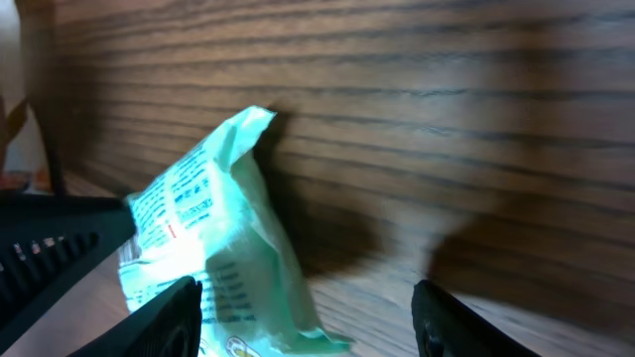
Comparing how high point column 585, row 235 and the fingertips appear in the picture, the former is higher.
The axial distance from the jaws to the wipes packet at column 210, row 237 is 0.8cm.
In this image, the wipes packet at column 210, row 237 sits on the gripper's left.
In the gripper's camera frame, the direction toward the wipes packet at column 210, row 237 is up.
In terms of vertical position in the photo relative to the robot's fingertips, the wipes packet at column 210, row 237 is further up.
